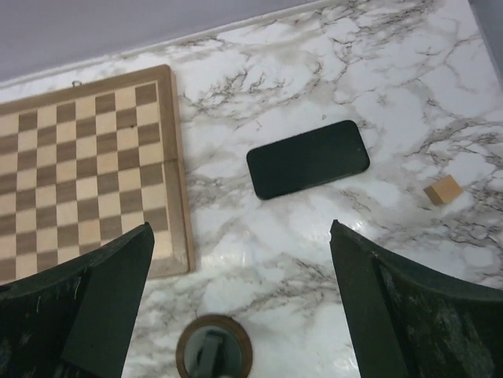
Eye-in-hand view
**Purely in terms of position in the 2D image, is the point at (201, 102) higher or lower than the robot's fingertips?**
higher

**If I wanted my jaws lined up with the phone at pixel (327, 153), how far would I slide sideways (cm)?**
right: 10 centimetres

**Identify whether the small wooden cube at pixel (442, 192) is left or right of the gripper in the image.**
right

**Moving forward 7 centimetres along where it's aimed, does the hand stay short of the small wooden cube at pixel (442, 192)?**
yes

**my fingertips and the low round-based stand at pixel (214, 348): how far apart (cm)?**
26 centimetres

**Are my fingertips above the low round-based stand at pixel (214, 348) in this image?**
yes

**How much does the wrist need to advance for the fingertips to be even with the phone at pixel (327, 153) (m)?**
0.21 metres

